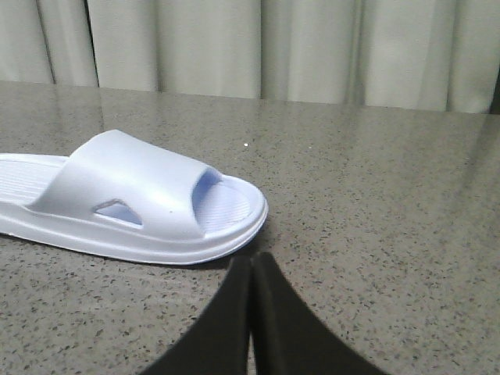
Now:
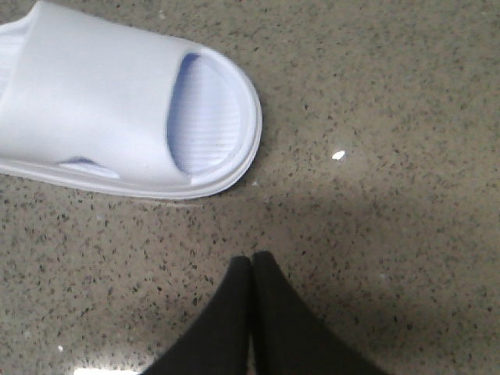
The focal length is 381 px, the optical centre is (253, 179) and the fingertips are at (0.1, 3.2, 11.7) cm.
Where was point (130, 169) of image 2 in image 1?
[157, 213]
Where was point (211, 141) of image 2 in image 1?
[224, 219]
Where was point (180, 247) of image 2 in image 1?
[182, 302]
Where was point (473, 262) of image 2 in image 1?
[486, 334]
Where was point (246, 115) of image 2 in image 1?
[255, 201]
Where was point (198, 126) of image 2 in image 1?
[214, 213]
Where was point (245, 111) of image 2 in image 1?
[254, 200]
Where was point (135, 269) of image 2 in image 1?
[131, 317]
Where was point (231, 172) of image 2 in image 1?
[240, 231]
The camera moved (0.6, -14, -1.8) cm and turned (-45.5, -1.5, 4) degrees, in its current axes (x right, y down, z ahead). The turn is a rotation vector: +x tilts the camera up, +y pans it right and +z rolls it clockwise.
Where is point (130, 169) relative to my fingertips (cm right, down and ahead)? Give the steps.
Match in image 1: (157, 213)
Lens distortion: small
Without the rotation = (157, 213) rotated by (45.5, 1.5, -4) degrees = (132, -134)
Parallax in y = -134 − 169 = -303 px
Pixels from centre = -134 − 179 = -313 px
Depth = (focal length × move down − pixels from centre × move ahead) / parallax = (381 × (-14) − (-313) × (-1.8)) / (-303) = (-5334 − 563.4) / (-303) = -5897.4 / (-303) = 19.5 cm
Right of the camera = (x − centre x) × depth / focal length = (130 − 253) × 19.5 / 381 = -6.3 cm
Down from the camera = (y − centre y) × depth / focal length = (169 − 179) × 19.5 / 381 = -0.5 cm
Offset = (right, down, depth) − fingertips = (-6.3, -0.5, 19.5) − (0.1, 3.2, 11.7) = (-6.4, -3.7, 7.8) cm
Would the fingertips close on that exact spot? no
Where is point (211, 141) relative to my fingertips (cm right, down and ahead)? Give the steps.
Match in image 1: (224, 219)
Lens distortion: small
Without the rotation = (224, 219) rotated by (45.5, 1.5, -4) degrees = (218, -132)
Parallax in y = -132 − 141 = -273 px
Pixels from centre = -132 − 179 = -311 px
Depth = (focal length × move down − pixels from centre × move ahead) / parallax = (381 × (-14) − (-311) × (-1.8)) / (-273) = (-5334 − 559.8) / (-273) = -5893.8 / (-273) = 21.6 cm
Right of the camera = (x − centre x) × depth / focal length = (211 − 253) × 21.6 / 381 = -2.4 cm
Down from the camera = (y − centre y) × depth / focal length = (141 − 179) × 21.6 / 381 = -2.2 cm
Offset = (right, down, depth) − fingertips = (-2.4, -2.2, 21.6) − (0.1, 3.2, 11.7) = (-2.5, -5.4, 9.9) cm
Would the fingertips close on that exact spot? no
